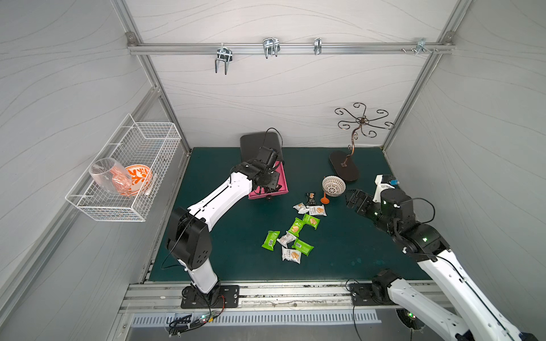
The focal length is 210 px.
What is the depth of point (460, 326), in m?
0.483
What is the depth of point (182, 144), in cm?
120.8
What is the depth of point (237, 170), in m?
0.608
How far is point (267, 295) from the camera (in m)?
0.767
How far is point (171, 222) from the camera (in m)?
0.468
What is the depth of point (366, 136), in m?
0.823
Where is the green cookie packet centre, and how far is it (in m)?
(295, 229), 0.911 m
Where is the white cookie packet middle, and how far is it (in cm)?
(288, 238), 87.6 cm
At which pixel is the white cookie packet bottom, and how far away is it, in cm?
(291, 255), 82.7 cm
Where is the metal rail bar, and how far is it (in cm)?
(441, 49), 80.8 cm
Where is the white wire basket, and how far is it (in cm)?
(135, 162), 75.5 cm
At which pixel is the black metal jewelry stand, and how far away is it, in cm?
(348, 172), 111.0 cm
